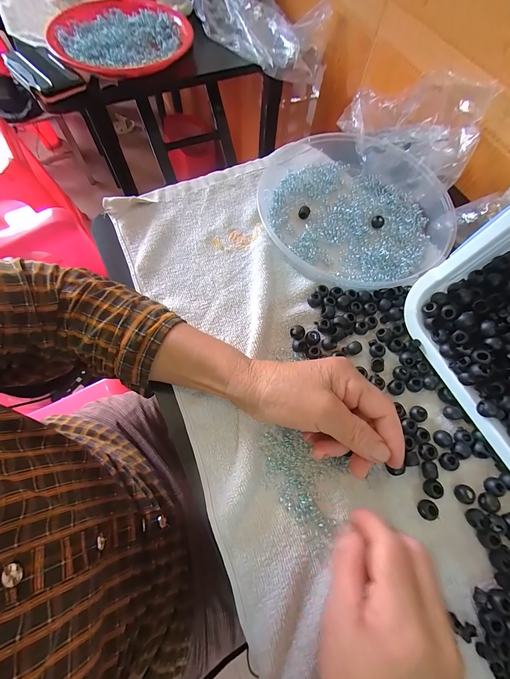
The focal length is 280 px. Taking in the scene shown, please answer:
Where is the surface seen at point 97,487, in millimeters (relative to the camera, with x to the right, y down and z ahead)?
(-148, 139, 261)

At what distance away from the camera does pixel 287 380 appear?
202mm

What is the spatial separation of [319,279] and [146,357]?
0.676ft

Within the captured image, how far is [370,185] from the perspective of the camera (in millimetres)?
384

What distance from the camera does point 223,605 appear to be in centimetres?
35.2

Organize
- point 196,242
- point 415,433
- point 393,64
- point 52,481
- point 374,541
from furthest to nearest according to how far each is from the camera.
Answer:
point 393,64
point 196,242
point 415,433
point 52,481
point 374,541

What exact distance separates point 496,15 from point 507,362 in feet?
1.263

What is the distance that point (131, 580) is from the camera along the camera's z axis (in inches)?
10.16

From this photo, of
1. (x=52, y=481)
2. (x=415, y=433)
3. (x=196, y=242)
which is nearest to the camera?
(x=52, y=481)

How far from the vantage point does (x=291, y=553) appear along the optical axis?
0.225 meters

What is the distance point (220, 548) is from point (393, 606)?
0.129 meters

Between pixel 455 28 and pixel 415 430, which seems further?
pixel 455 28

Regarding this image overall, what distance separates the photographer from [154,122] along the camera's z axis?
62.2 cm

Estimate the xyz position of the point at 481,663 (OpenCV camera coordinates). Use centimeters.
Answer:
(17.1, 24.5, 20.4)

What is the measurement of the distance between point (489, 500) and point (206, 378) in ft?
0.889

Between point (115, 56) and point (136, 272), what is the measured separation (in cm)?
46.4

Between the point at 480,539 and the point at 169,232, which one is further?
the point at 169,232

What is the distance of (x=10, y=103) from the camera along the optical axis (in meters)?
1.156

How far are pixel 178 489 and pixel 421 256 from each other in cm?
44.9

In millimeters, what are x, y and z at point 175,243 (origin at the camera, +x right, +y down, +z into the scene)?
(-96, -117, 340)

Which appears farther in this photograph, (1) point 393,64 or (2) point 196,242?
(1) point 393,64

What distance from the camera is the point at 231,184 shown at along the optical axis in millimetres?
382

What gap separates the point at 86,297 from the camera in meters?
0.235
